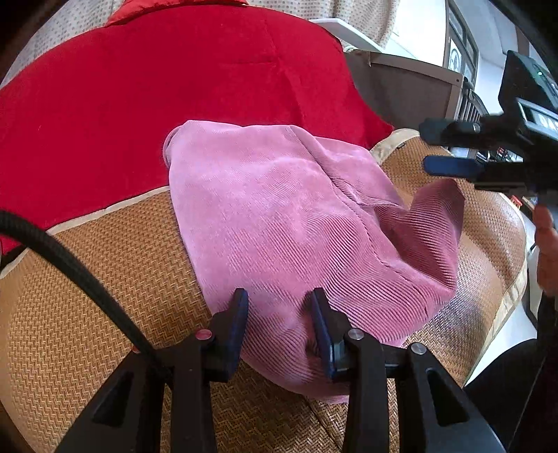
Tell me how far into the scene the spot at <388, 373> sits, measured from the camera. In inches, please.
Approximately 2.4 inches.

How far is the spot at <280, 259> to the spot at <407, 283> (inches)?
They're about 3.2 inches apart.

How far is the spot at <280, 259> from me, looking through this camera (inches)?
5.1 inches.

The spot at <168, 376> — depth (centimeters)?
It's about 5.9 centimeters away.

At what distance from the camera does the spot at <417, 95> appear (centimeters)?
Approximately 56.6 centimeters.

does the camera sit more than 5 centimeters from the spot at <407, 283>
Yes

